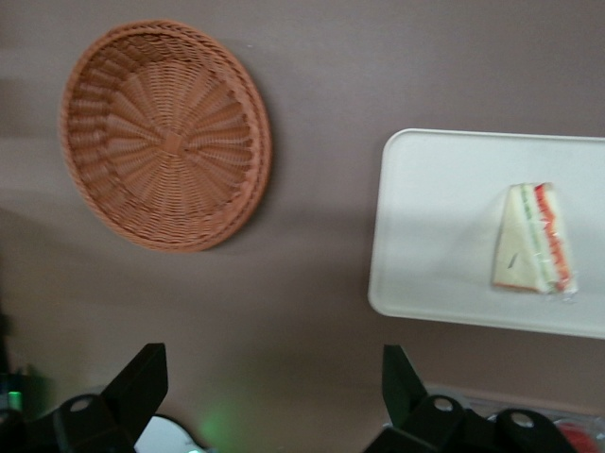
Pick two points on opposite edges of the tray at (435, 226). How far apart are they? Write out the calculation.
Physical size ≈ 26.9 cm
Opposite edges: (485, 326), (495, 133)
Apparent size = √((495 − 485)² + (326 − 133)²) = 193 px
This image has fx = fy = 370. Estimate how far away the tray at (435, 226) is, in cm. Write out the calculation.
Depth = focal length × physical size ÷ apparent size = 370 × 26.9 ÷ 193 = 51.6 cm
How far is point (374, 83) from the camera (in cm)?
46.8
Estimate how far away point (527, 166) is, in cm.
46.5
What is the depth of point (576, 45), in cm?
42.5
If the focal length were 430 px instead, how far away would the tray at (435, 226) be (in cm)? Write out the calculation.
Depth = focal length × physical size ÷ apparent size = 430 × 26.9 ÷ 193 = 59.9 cm
